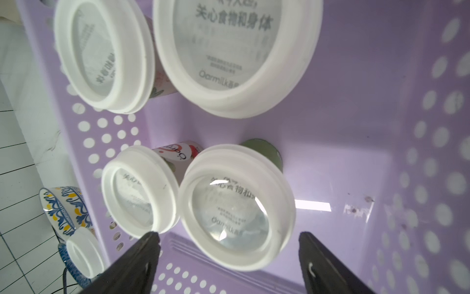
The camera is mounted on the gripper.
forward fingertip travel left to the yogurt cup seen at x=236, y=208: 12 millimeters.
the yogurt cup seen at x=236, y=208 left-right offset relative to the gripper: 4 millimeters right.
